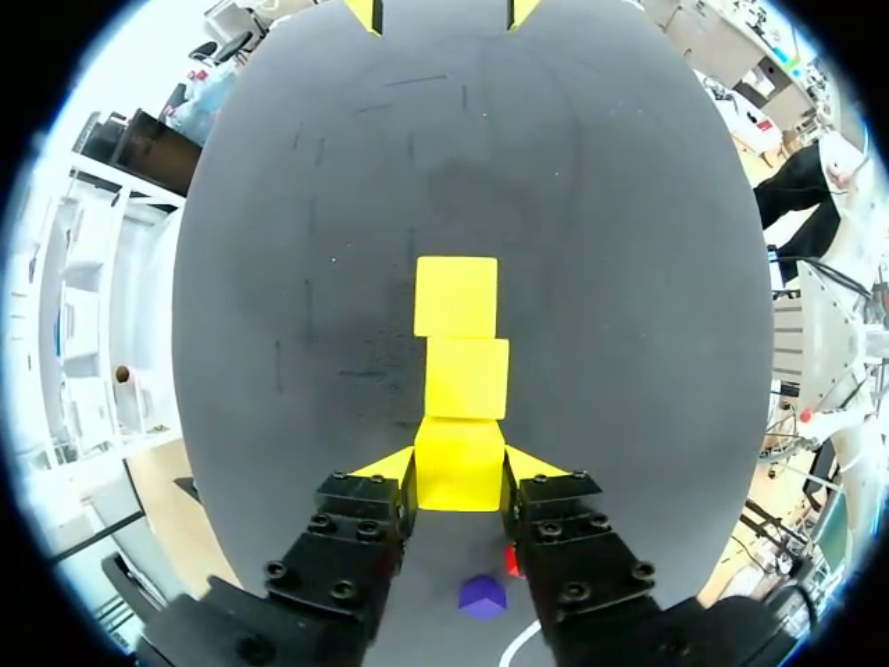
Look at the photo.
In a depth visualization where nearer surfaces are drawn brighter, which would appear brighter, the yellow cube near (x=454, y=306) or the purple cube near (x=479, y=591)?

The yellow cube

If a lamp at the camera lit two equally pale objects, which would get more light, the purple cube near (x=479, y=591) or the yellow cube near (x=454, y=306)?

The yellow cube

